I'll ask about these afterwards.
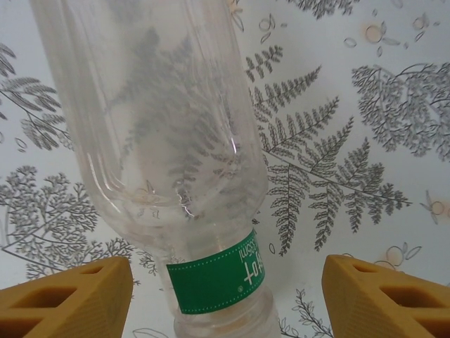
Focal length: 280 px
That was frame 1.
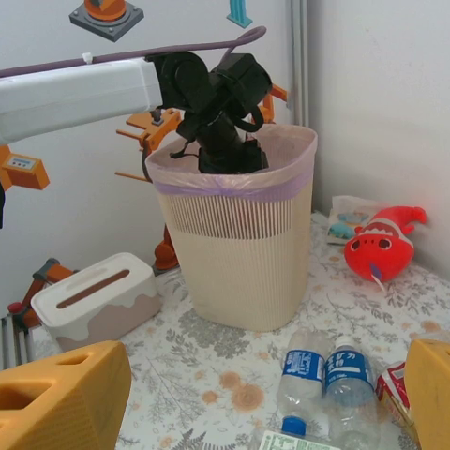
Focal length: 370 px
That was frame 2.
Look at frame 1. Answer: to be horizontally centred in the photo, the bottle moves right.
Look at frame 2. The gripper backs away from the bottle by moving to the left.
